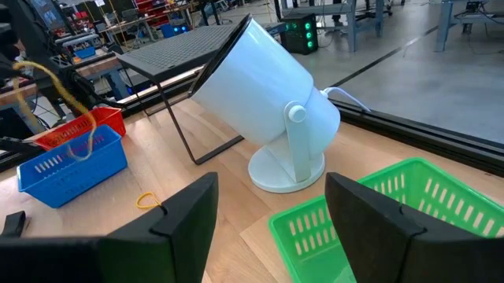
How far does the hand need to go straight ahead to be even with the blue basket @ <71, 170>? about 25.2cm
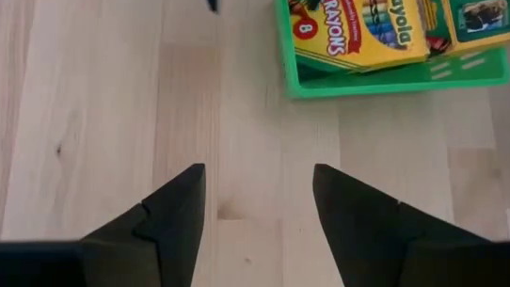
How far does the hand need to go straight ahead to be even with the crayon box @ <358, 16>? about 14.0cm
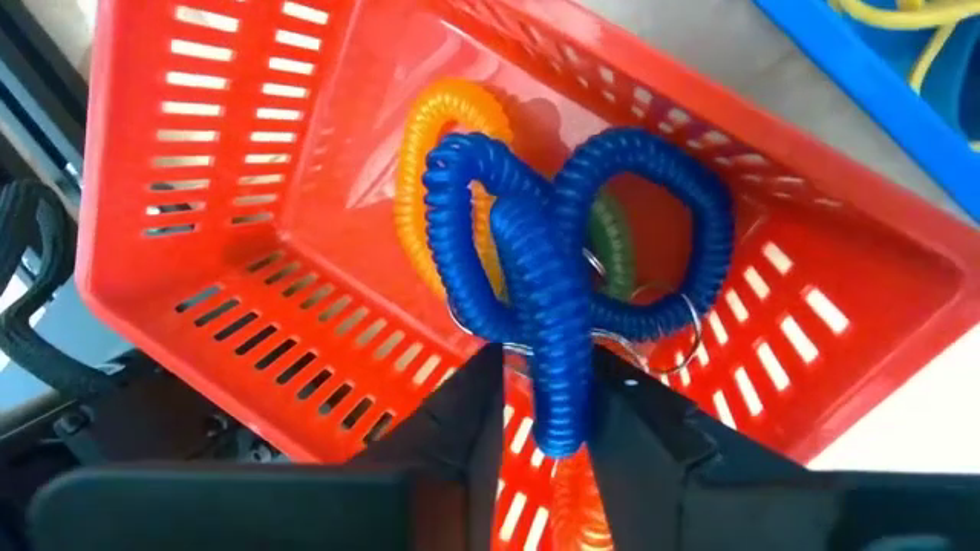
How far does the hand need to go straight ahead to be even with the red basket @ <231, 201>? about 4.8cm
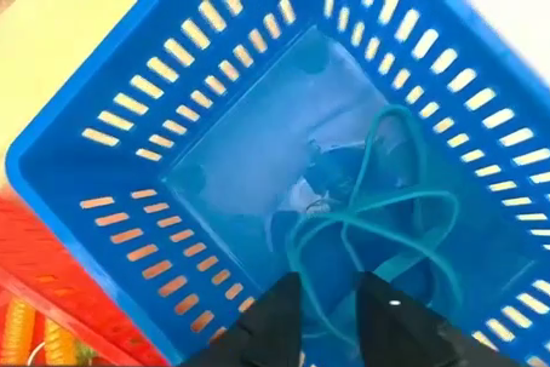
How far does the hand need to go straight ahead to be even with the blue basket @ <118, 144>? about 3.0cm
